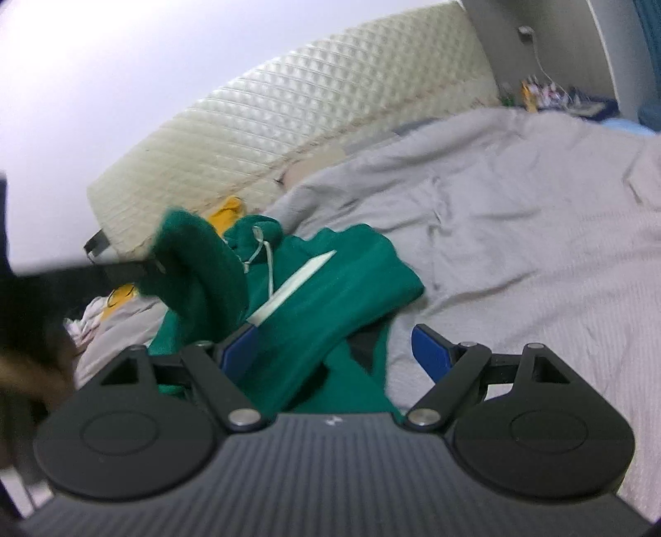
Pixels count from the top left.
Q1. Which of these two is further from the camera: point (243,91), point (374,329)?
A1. point (243,91)

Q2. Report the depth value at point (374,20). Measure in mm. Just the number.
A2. 919

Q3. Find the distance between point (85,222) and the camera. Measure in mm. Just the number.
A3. 1047

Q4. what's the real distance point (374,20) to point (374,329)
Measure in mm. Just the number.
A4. 1161

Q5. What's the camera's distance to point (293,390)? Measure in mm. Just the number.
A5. 292

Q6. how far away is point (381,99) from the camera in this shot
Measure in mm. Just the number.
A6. 1025

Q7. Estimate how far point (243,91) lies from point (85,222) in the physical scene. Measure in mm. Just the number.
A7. 945

